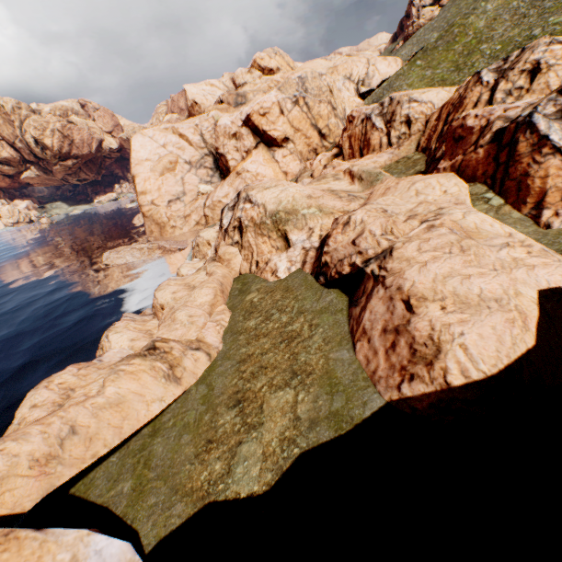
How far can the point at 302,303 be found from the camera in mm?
19074

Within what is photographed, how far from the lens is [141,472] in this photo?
13.0m

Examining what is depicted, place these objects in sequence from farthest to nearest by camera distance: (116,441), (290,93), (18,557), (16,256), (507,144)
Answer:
(16,256), (290,93), (507,144), (116,441), (18,557)

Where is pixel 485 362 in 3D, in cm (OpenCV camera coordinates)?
(639, 257, 922)

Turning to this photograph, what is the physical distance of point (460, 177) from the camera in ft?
70.4

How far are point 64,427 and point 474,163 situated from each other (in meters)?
27.7

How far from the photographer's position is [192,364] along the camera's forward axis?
1720 centimetres

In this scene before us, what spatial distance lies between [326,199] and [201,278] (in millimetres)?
13543

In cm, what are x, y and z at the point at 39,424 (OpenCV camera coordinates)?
(-982, 582, 1189)

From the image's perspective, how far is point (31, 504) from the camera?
10885 millimetres

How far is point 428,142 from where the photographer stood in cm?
3383

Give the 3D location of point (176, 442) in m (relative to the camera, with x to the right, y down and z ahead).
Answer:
(-4.89, 7.55, 13.66)

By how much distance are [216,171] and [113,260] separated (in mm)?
30714

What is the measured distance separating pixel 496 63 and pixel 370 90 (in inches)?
1833

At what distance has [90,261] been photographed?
168 feet

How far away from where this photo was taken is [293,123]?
189 ft

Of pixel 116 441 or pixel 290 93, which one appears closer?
pixel 116 441

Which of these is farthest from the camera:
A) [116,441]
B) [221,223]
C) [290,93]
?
[290,93]

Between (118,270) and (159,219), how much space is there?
17.3 metres

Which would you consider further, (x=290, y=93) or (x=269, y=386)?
(x=290, y=93)

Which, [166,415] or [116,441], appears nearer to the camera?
[116,441]

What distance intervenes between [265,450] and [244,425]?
5.95 ft

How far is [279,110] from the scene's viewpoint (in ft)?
187
